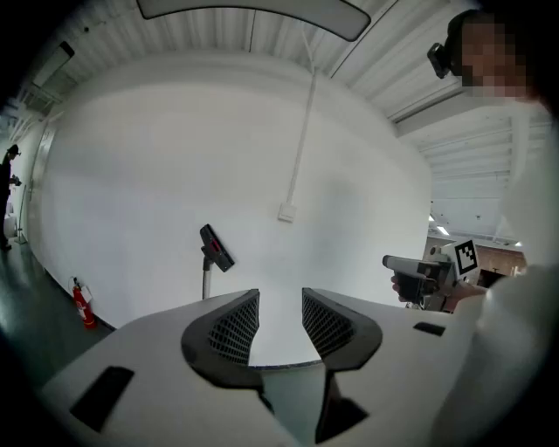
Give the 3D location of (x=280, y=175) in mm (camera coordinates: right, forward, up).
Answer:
(5, 731, 275)

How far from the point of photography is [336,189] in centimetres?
81.9

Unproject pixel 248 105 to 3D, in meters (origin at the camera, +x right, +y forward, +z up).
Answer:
(-0.196, 0.646, 0.741)

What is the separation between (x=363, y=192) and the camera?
87.7 cm

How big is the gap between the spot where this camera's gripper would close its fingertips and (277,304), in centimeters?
82.4

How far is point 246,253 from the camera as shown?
0.72 metres

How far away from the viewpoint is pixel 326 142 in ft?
2.56

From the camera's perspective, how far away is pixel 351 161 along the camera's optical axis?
0.84 metres

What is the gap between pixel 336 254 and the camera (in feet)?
2.81

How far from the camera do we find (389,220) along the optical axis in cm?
97.4

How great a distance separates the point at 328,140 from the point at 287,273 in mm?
929

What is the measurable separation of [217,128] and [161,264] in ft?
2.81

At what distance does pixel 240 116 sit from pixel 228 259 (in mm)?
812

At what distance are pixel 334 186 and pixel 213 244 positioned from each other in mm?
789

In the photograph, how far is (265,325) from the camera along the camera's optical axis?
2.552 feet

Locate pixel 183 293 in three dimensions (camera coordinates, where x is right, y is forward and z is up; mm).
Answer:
(-582, 640, -426)

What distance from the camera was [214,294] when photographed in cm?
68.8

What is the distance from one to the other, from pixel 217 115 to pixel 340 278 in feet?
4.45

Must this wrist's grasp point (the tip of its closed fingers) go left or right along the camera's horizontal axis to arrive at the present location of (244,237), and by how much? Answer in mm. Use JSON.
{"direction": "left", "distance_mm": 201}

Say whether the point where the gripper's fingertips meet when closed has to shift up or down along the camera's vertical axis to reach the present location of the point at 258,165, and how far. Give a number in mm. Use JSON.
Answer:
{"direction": "up", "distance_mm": 380}

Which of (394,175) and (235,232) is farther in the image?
(394,175)

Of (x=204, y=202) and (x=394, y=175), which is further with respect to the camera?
(x=394, y=175)

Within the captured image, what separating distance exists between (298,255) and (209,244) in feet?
1.66

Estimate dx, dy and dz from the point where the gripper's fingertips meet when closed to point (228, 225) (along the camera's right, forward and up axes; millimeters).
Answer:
(-287, 575, 42)
